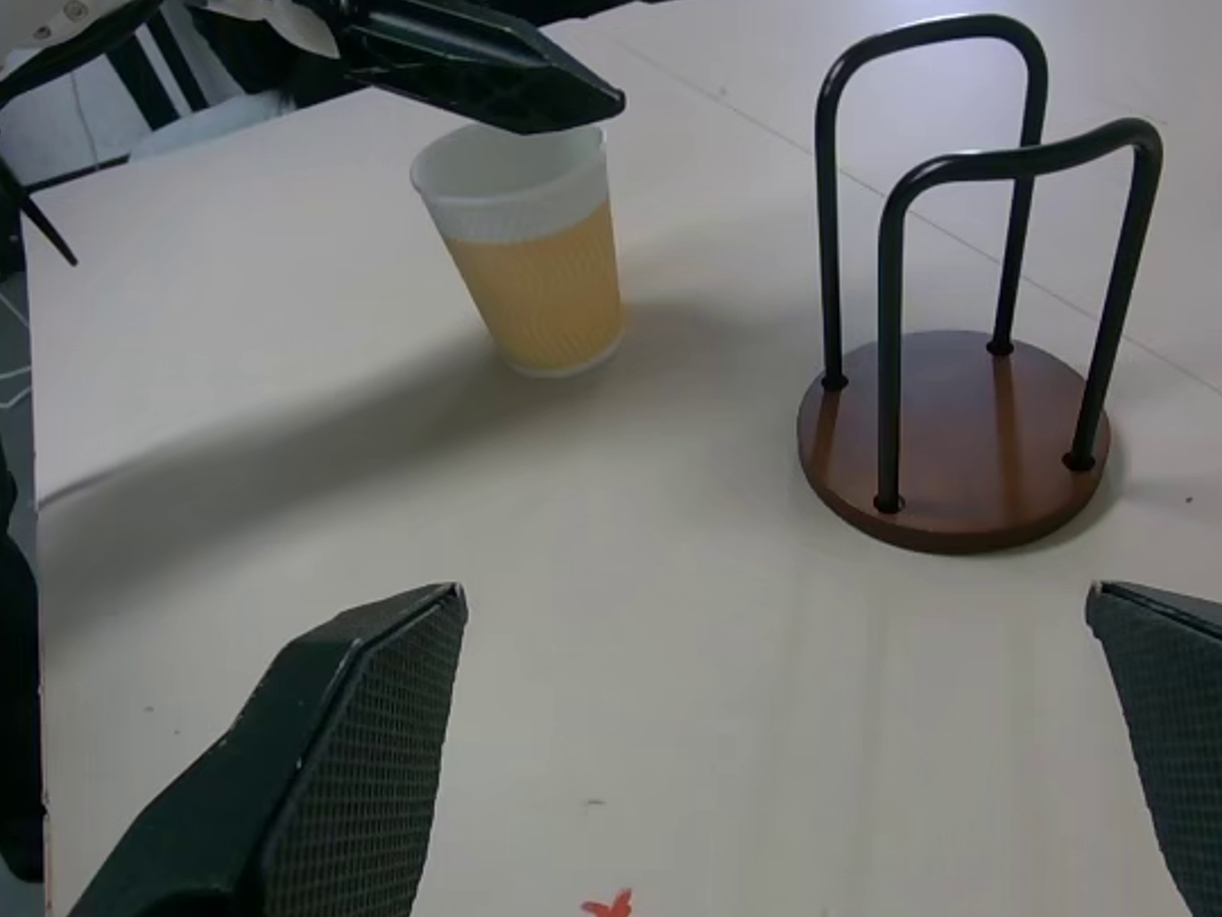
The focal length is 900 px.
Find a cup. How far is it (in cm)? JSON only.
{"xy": [519, 207], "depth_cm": 31.2}
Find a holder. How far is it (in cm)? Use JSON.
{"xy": [980, 406], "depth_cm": 30.7}
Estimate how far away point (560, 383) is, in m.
0.36
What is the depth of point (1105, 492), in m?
0.28
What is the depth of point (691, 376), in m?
0.35
